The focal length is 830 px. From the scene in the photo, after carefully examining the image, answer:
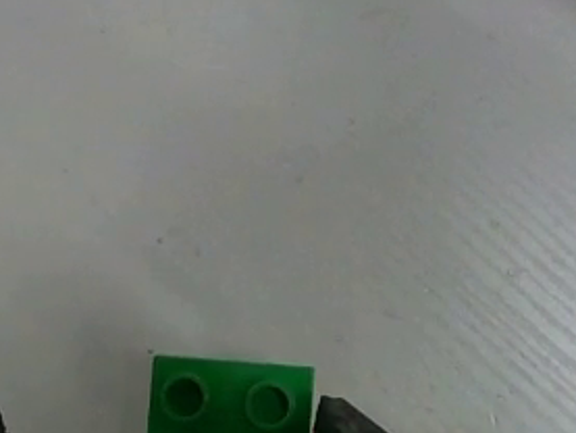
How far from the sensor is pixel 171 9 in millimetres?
199

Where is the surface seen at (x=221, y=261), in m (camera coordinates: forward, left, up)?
(0.188, 0.015, -0.010)

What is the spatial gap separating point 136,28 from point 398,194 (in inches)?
2.88

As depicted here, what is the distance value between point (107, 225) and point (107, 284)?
0.01m

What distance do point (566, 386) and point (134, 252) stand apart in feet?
0.33

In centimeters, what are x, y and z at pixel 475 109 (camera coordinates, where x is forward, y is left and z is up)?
(19.2, -4.1, 2.3)

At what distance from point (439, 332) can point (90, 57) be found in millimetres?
104

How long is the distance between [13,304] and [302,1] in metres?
0.10

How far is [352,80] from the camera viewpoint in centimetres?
19.4

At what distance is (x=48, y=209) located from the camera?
7.56 inches

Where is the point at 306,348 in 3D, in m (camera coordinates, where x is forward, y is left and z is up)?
(0.183, -0.004, -0.030)

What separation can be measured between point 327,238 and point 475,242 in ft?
0.10

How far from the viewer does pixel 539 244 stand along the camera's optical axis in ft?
0.61

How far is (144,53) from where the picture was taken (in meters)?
0.20

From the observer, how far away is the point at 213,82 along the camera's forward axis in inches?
7.70

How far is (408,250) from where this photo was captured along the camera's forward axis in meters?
0.19

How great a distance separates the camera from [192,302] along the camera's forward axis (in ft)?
0.61

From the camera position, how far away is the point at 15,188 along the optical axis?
0.19 metres
